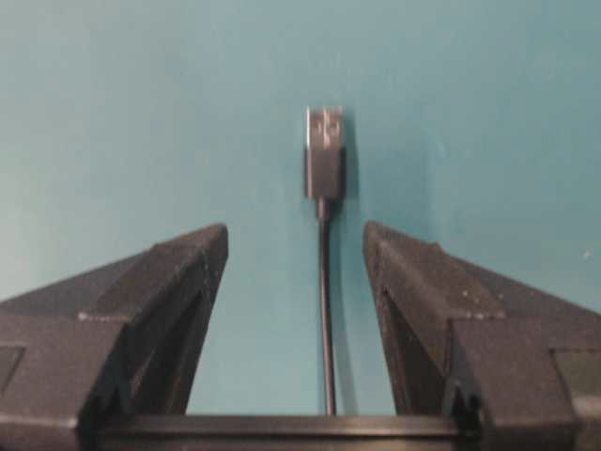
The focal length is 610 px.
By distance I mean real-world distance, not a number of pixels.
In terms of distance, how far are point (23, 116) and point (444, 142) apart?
0.447 ft

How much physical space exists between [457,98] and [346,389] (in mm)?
99

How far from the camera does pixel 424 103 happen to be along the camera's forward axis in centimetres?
19.2

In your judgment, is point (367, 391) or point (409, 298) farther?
point (367, 391)

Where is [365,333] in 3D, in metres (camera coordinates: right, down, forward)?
(0.022, 0.031, 0.194)

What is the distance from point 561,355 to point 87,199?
0.156 meters

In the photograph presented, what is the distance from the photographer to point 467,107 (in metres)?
0.191

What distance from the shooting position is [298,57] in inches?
7.60

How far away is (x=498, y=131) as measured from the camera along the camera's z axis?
0.191 m

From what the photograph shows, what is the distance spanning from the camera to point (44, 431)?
7.7cm

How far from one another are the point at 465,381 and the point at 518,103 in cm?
13.1

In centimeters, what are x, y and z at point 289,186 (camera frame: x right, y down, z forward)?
(-0.2, -1.5, 19.1)

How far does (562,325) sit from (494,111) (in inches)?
4.76

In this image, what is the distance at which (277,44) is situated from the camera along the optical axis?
194mm

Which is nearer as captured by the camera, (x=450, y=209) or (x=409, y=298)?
(x=409, y=298)

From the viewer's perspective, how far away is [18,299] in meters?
0.095

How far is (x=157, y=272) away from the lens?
0.364 ft

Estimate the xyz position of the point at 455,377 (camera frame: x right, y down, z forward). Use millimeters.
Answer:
(23, 21, 89)

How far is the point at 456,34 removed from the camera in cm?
19.3

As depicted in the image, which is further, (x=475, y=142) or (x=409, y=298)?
(x=475, y=142)

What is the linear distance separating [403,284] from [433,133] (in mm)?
88
